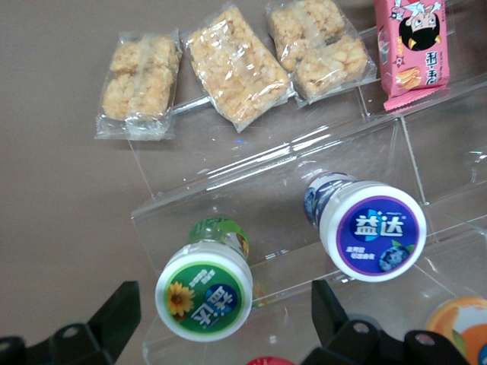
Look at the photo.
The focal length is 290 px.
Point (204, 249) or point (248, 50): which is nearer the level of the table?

point (248, 50)

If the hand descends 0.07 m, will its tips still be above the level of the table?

yes

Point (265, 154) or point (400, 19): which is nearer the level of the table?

point (265, 154)

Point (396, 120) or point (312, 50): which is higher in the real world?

point (396, 120)

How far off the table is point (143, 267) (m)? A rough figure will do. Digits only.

0.00

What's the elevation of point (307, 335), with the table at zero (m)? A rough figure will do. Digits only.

0.05

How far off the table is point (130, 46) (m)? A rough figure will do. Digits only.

0.02

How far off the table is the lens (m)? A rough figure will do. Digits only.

0.32

